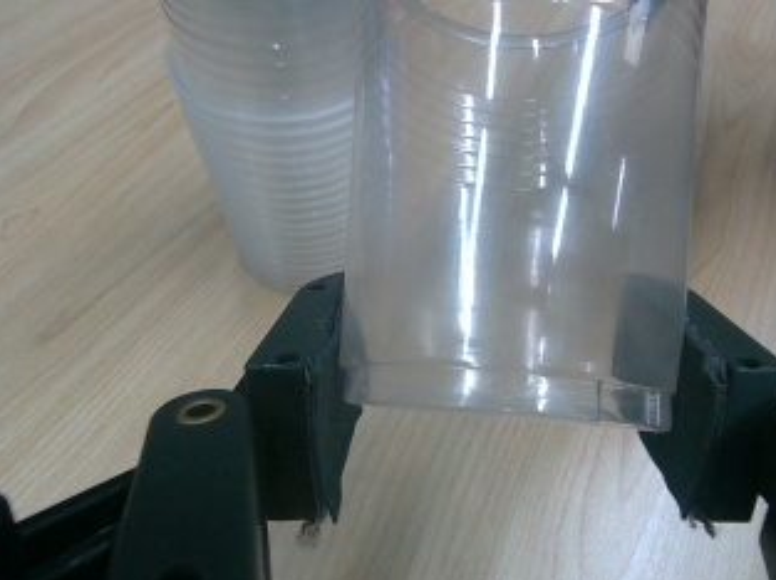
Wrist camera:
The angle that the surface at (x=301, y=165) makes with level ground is 89 deg.
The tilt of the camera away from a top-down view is 35 deg.
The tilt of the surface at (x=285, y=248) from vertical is 0 deg.
